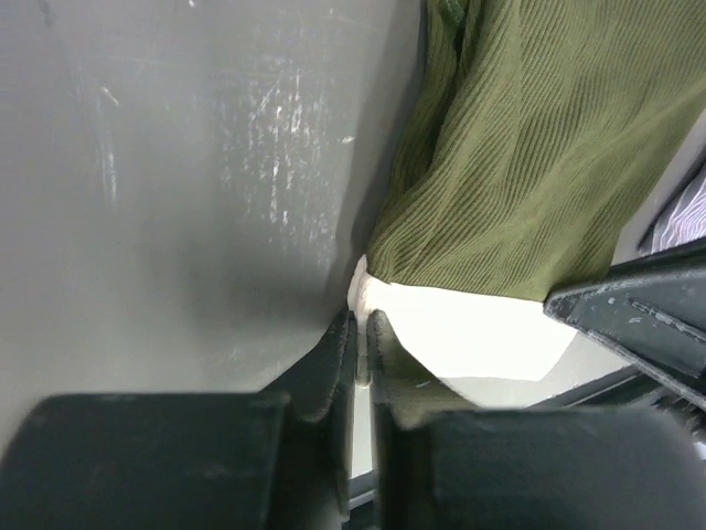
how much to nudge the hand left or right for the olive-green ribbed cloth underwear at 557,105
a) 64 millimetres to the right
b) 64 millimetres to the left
a)
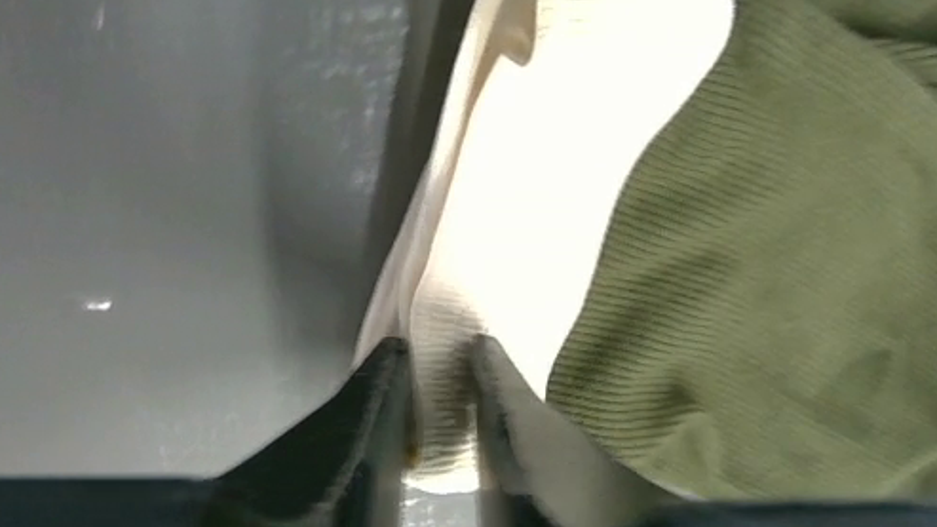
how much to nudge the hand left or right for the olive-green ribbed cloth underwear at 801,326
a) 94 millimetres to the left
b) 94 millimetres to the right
b)
